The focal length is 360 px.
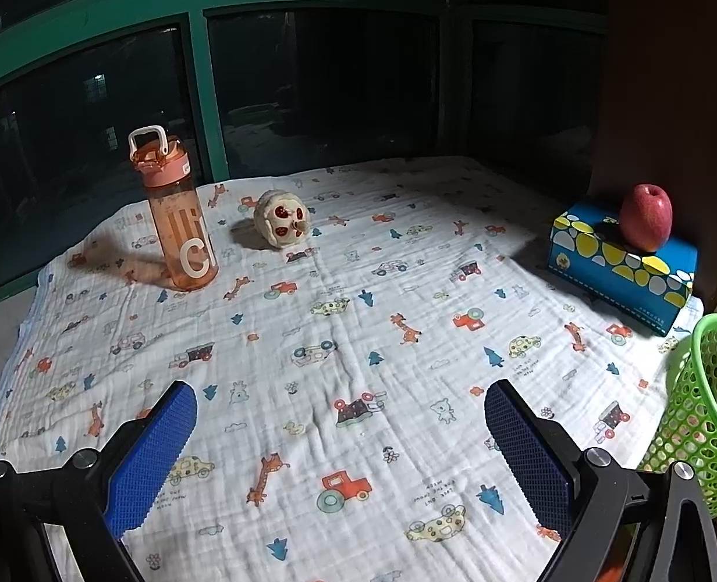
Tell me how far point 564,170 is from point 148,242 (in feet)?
2.91

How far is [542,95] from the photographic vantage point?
0.64m

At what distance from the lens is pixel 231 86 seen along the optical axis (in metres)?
0.57

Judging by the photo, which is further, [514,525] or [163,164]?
[163,164]

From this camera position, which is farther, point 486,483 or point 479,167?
point 479,167

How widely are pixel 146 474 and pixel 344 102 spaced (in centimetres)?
78.9

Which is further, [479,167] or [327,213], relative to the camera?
[479,167]

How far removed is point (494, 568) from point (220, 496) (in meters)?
0.23

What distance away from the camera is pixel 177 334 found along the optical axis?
402 millimetres

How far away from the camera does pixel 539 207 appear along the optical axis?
656 millimetres

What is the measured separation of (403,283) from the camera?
0.47 meters

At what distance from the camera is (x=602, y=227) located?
41.6cm

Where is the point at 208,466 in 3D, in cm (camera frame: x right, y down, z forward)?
(-13.0, 15.6, 26.9)

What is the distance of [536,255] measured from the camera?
1.699 feet

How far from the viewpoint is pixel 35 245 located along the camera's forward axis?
497 mm

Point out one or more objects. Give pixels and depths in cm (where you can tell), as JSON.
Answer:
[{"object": "orange water bottle", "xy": [176, 220]}, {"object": "white cloth", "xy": [339, 330], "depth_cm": 40.7}]

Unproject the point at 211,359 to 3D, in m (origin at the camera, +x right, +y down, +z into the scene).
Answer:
(-0.164, 0.078, 0.372)

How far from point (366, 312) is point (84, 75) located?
2.079 ft
